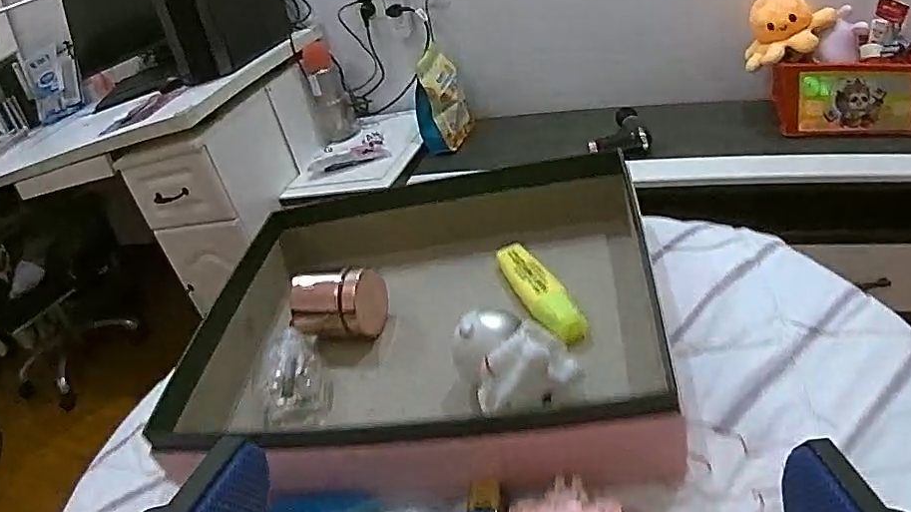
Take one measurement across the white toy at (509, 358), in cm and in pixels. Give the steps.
True size ≈ 4.6 cm
Endpoints: (473, 390), (544, 329)
Apparent size = √((544 - 473)² + (390 - 329)²) = 94 px
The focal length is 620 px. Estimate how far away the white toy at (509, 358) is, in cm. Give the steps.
Distance from the camera = focal length · true size / apparent size = 620 · 4.6 / 94 = 30.3 cm
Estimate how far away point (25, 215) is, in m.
1.43
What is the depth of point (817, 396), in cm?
28.3
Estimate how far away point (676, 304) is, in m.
0.36
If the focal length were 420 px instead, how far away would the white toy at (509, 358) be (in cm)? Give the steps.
Distance from the camera = focal length · true size / apparent size = 420 · 4.6 / 94 = 20.6 cm
